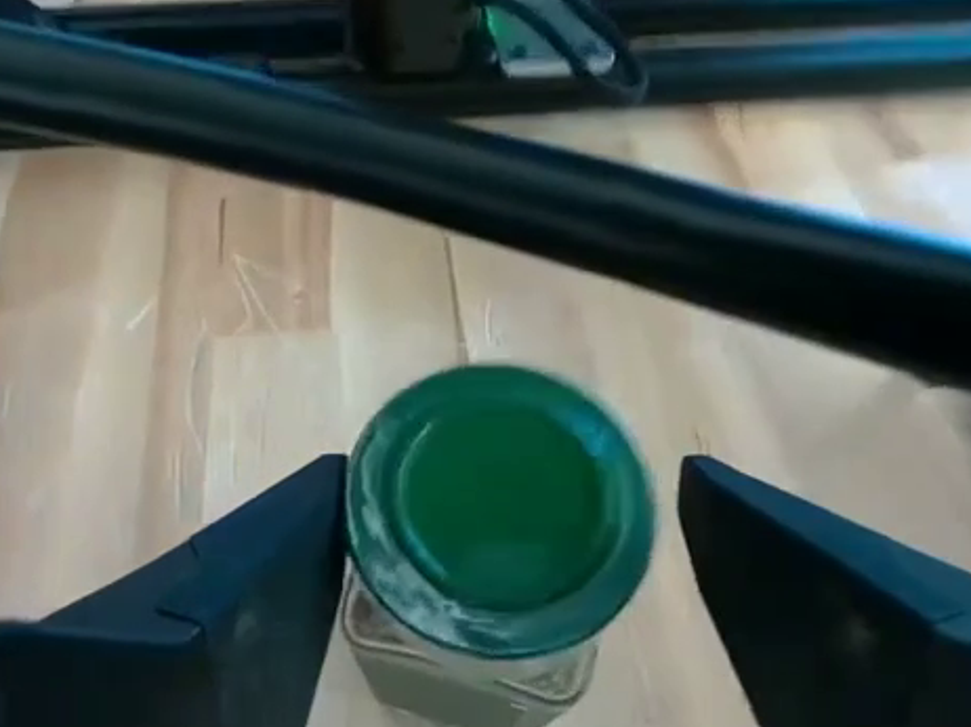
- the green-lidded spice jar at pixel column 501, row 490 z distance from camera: 9.8 cm.
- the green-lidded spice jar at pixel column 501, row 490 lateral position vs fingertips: Left by 0.4 cm.
